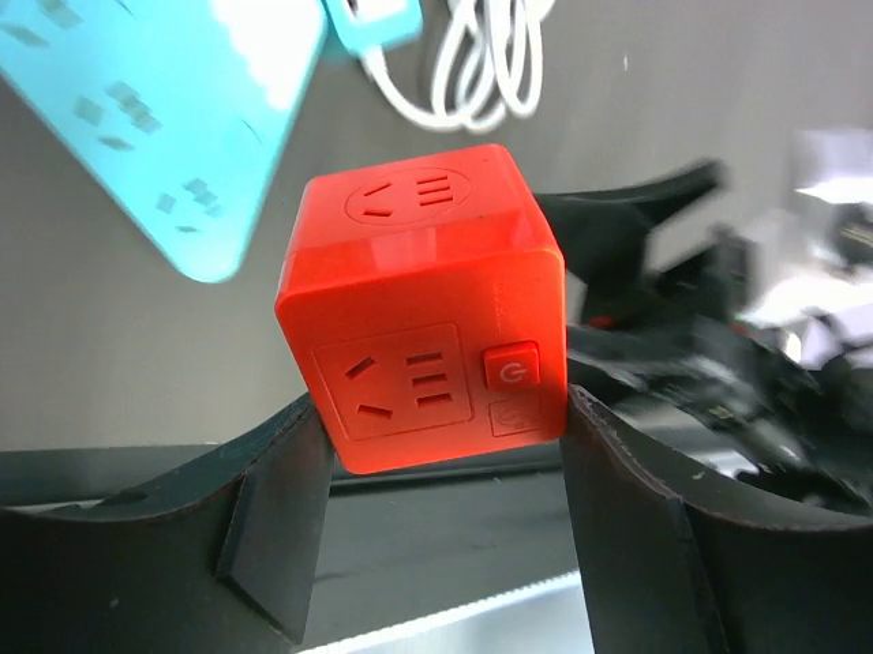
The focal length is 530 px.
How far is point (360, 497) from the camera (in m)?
0.37
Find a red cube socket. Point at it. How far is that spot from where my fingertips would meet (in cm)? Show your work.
Where the fingertips would meet: at (446, 396), depth ≈ 14.9 cm
Red cube socket: at (419, 303), depth ≈ 10.6 cm
Ahead = object depth - fingertip depth = 10.6 - 14.9 = -4.3 cm
Right of the fingertips ≈ -0.6 cm
Down from the fingertips ≈ -2.4 cm
Total distance = √(ahead² + right² + down²) = √((-4.3)² + (-0.6)² + (-2.4)²) = 5.0 cm
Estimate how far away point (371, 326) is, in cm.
10.8
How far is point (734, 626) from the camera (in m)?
0.06
